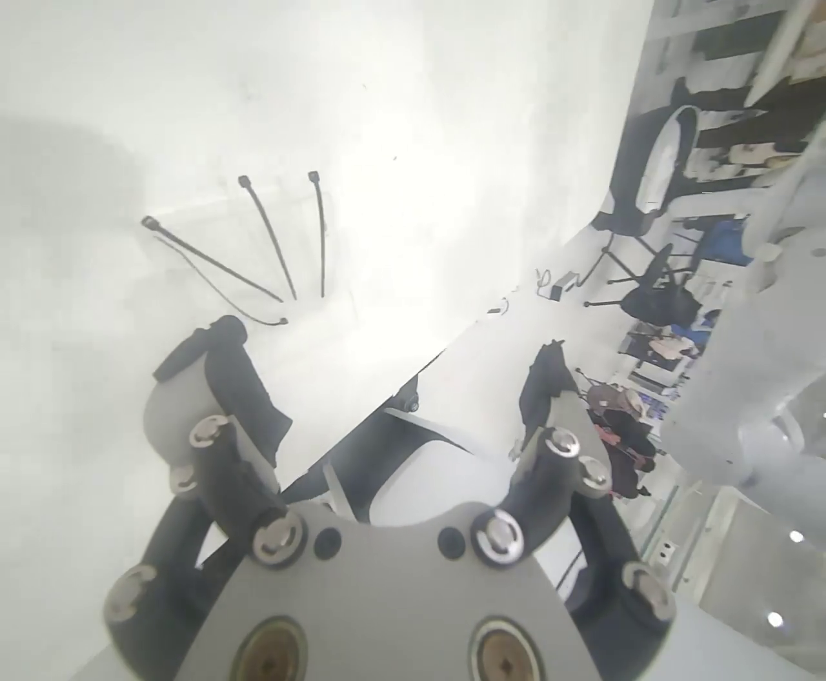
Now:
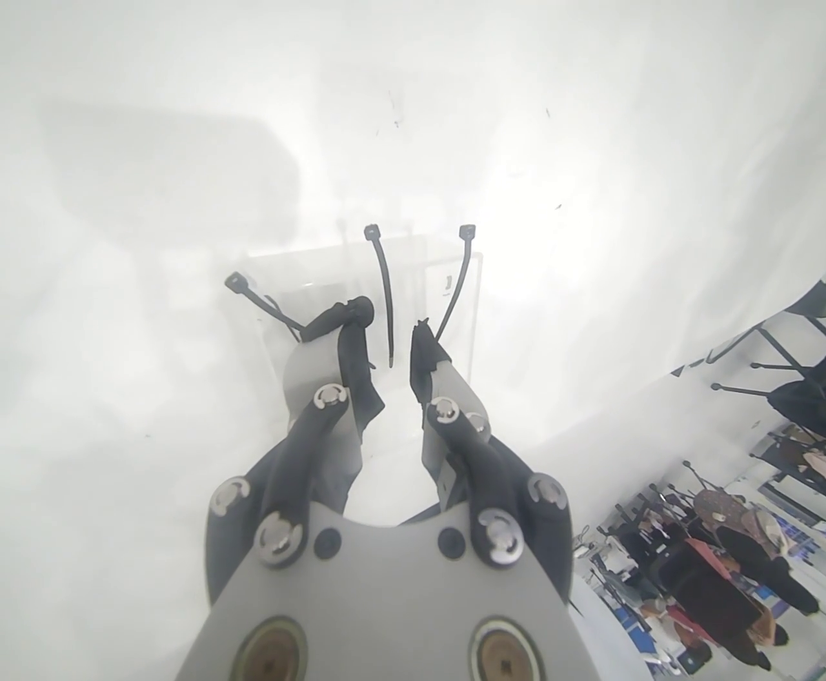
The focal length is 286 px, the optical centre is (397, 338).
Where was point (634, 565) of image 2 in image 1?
hidden
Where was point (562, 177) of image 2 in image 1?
[387, 130]
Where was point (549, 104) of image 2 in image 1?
[361, 75]
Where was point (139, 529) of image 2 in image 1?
[102, 468]
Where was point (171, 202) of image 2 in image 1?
[65, 166]
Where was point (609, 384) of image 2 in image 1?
[474, 293]
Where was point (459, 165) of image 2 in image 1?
[303, 124]
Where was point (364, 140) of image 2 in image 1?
[221, 108]
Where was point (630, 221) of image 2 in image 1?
[450, 162]
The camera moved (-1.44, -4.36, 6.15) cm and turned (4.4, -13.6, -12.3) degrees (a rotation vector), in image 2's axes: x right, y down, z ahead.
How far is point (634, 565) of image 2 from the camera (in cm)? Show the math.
Same point in image 1: hidden, so can't triangulate
Estimated depth ≈ 314.4 cm
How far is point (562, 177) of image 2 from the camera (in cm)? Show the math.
Same point in image 1: (387, 130)
Lens distortion: small
Without the rotation = (387, 130) rotated by (-4.4, 13.6, 12.3) degrees = (496, 165)
Parallax in x = 496 - 562 = -66 px
Pixels from centre = 496 - 397 = 99 px
Depth = (focal length * move right - pixels from centre * move ahead) / parallax = (286 * (-1.44) - 99 * 6.15) / (-66) = (-411.84 - 608.85) / (-66) = -1020.69 / (-66) = 15.5 cm
